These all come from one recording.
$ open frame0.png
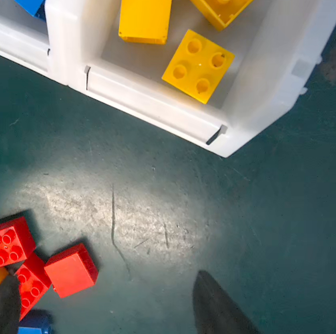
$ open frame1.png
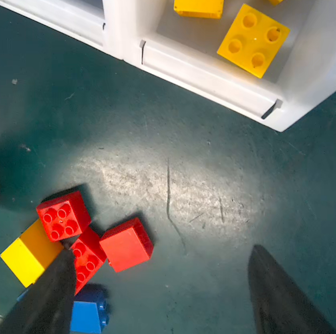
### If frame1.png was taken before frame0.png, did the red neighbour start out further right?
yes

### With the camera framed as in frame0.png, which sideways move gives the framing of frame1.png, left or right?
left

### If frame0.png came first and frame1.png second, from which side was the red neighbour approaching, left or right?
left

